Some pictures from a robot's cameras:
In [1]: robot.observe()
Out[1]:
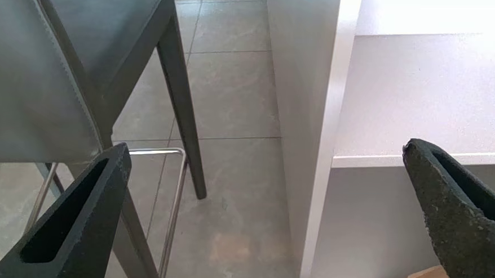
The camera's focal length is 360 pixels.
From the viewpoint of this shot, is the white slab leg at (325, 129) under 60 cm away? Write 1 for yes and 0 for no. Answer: 1
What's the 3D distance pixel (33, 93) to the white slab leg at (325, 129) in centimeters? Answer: My estimate is 27.9 cm.
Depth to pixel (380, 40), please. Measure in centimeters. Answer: Approximately 64.2 cm.
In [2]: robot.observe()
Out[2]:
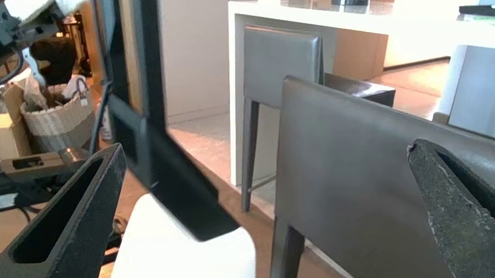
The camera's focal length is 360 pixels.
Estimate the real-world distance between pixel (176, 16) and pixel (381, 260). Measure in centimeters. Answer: I'd say 229.2 cm.
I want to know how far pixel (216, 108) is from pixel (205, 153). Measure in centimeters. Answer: Around 70.1 cm.
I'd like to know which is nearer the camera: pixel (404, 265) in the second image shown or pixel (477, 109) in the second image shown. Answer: It looks like pixel (404, 265) in the second image shown is nearer.
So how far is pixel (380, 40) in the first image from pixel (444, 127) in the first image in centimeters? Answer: About 23.9 cm, straight-line.
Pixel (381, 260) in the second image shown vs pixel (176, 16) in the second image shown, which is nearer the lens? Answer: It looks like pixel (381, 260) in the second image shown is nearer.
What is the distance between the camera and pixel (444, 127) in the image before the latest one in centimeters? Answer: 46.2 cm or so.
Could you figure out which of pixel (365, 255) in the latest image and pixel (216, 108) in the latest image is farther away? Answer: Pixel (216, 108) in the latest image is farther.
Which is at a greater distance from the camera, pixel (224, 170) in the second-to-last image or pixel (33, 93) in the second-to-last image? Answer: Pixel (224, 170) in the second-to-last image lies farther out.
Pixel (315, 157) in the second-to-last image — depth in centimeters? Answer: Somewhere near 44.0 cm.
